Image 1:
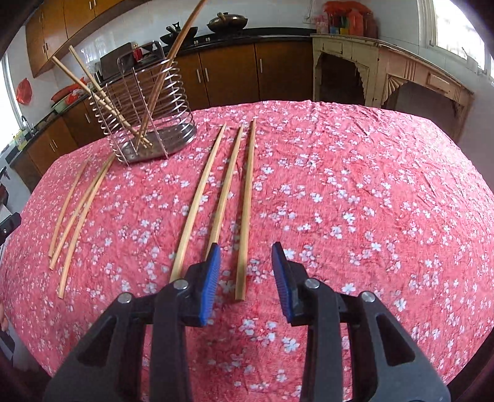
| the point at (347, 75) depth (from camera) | 38.7 inches |
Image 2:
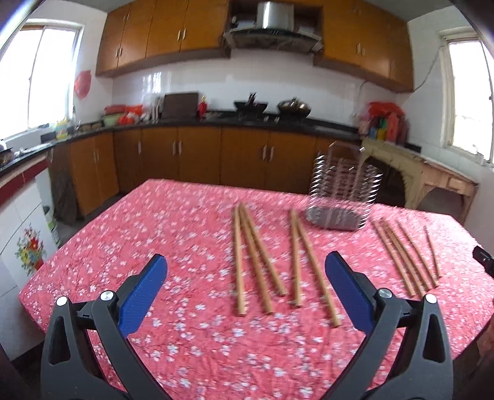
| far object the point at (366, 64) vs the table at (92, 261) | the point at (366, 64) |
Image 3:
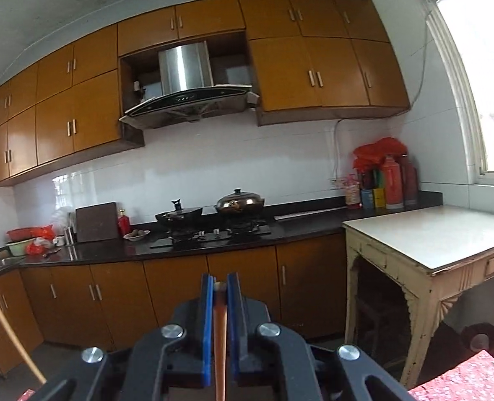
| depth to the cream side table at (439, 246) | 26.6 inches |
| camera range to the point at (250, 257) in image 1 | 5.7 inches |
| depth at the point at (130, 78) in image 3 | 64.0 inches |
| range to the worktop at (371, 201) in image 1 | 6.5 inches |
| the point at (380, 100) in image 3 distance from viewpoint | 59.1 inches |
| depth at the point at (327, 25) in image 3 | 57.2 inches |
